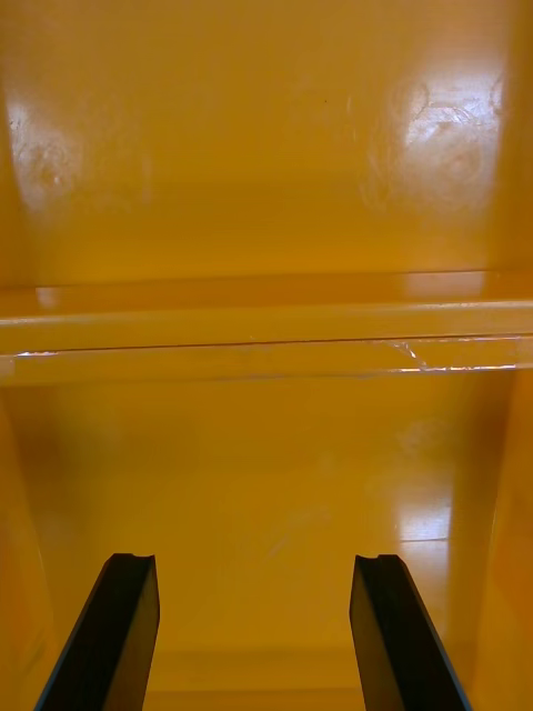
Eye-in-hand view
Say whether the spot at <399, 458> sits closer to the lens than the spot at <290, 107> does.
=> nope
I need to know which of the spot at <275, 456> and the spot at <139, 361> is farther from the camera.
=> It's the spot at <275, 456>.
does the spot at <82, 483> sit closer to the lens than the spot at <181, 128> does
=> nope
What depth would a depth sensor at the camera report for the spot at <188, 553> (millimetres)?
=> It's about 291 millimeters away.
Please compute the straight-line distance between the spot at <399, 458> and the spot at <188, 553>. Report lengths in millimetres.
=> Best guess: 152 millimeters.
